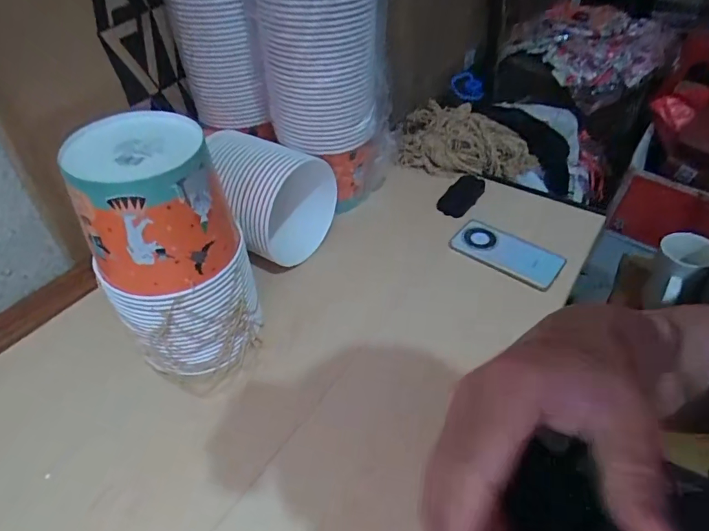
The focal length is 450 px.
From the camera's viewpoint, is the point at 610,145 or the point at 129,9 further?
the point at 610,145

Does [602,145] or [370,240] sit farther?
[602,145]

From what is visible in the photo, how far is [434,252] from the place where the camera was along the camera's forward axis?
0.83 meters

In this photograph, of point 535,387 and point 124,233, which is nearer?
point 535,387

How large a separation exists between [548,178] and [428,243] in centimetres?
53.7

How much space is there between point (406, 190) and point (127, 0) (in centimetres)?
52.2

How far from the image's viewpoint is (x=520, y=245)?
729 millimetres

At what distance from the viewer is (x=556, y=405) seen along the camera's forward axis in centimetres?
19.1

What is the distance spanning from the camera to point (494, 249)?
72.2 cm

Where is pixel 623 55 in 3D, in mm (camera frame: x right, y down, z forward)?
(922, -719, 1553)

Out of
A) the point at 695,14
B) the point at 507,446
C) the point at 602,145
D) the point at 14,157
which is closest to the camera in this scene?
the point at 507,446

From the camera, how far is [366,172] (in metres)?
0.78

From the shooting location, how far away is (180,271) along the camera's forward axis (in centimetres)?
46.5

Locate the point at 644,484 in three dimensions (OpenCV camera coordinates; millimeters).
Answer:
(104, 78, 162)

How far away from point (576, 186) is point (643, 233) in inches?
12.60

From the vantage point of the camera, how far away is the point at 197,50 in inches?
26.77

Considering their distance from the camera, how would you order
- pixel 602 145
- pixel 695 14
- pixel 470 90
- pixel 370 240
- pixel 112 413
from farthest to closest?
pixel 695 14 → pixel 470 90 → pixel 602 145 → pixel 370 240 → pixel 112 413

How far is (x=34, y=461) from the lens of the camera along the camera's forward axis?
1.627 ft

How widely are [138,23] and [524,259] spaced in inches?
26.84

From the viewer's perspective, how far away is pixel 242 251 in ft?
1.80

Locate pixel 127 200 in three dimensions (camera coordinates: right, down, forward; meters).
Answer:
(-0.203, -0.058, 0.405)

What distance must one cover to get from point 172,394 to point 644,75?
1.77 meters

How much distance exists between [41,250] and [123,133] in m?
0.35
